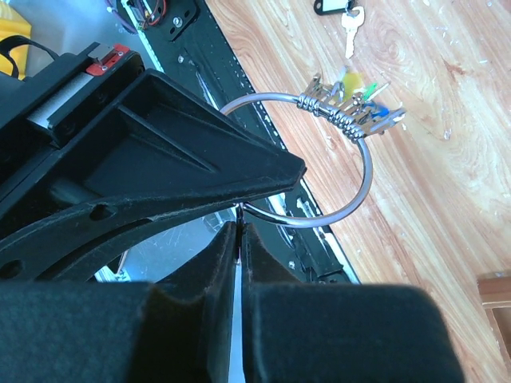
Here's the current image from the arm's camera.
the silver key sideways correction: 11.9cm to the right
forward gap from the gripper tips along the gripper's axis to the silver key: 29.1cm
